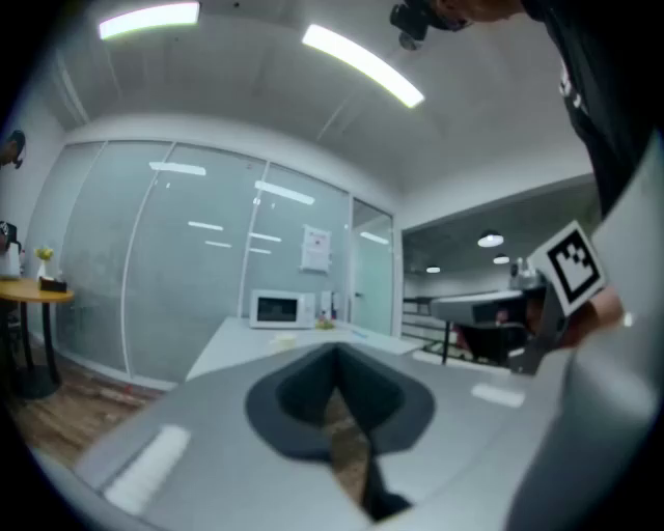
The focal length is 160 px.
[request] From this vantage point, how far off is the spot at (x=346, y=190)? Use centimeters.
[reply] Its depth is about 190.1 centimeters.
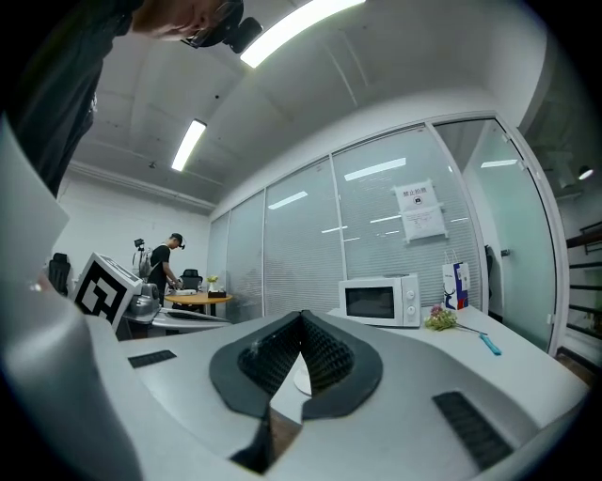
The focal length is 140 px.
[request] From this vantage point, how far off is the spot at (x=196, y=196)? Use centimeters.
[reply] Its depth is about 309.2 centimeters.
